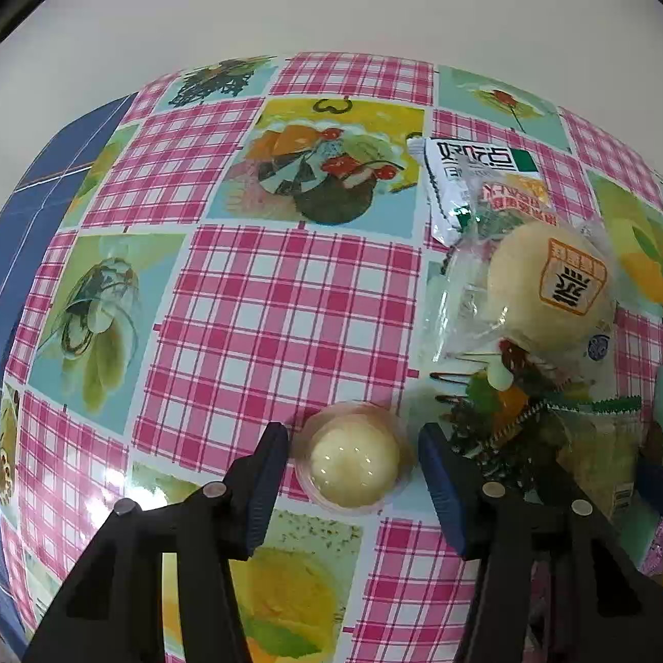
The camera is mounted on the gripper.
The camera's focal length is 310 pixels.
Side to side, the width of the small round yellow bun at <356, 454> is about 2.9cm.
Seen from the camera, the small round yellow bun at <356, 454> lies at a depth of 9.1cm.
